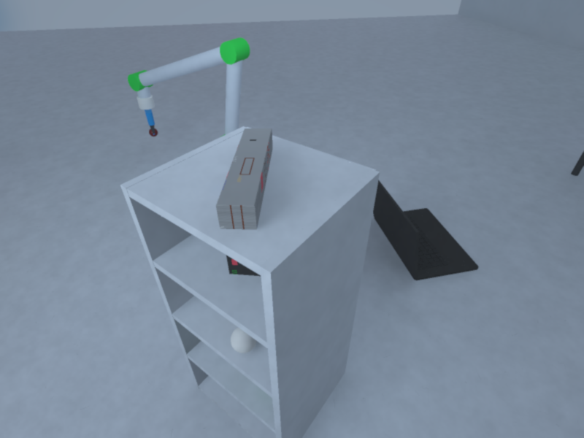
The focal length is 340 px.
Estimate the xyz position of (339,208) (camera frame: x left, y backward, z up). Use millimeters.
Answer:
(-58, -421, 13)

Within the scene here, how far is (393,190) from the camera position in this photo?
4.787 ft

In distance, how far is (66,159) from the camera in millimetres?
1692

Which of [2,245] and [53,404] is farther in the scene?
[2,245]

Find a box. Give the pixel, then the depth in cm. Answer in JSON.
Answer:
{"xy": [246, 181], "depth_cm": 40.8}

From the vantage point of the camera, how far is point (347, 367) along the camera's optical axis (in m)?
0.85

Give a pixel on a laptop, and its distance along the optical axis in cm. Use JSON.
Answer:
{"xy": [432, 239], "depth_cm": 119.4}

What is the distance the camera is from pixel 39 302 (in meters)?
1.01

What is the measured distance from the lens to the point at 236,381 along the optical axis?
67.0cm

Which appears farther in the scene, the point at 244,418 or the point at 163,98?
the point at 163,98

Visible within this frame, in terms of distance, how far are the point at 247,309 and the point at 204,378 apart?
44.7 centimetres

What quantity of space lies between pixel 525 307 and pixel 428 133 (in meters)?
1.16

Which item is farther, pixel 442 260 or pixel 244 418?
pixel 442 260

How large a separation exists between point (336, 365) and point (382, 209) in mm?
590

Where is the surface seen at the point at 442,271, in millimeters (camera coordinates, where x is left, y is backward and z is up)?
(-469, -1076, -165)

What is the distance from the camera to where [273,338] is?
0.41 meters

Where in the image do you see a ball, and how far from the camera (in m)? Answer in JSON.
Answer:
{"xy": [242, 341], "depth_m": 0.543}

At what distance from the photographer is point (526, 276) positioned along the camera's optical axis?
1.07m

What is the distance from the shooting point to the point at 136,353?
0.88 metres

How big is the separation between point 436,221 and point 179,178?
1.05 m
